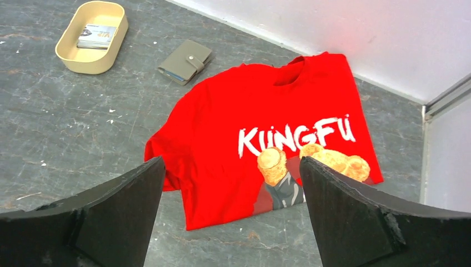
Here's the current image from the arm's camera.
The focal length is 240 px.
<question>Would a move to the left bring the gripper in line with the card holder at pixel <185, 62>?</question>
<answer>Yes</answer>
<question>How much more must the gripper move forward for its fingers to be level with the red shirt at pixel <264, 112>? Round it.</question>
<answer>26 cm</answer>
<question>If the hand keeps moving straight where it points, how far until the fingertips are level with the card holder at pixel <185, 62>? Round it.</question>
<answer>37 cm</answer>
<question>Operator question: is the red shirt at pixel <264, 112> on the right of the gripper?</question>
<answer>Yes</answer>
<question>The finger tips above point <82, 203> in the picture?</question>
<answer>Yes</answer>
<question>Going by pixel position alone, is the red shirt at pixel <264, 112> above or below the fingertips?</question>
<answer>Above</answer>
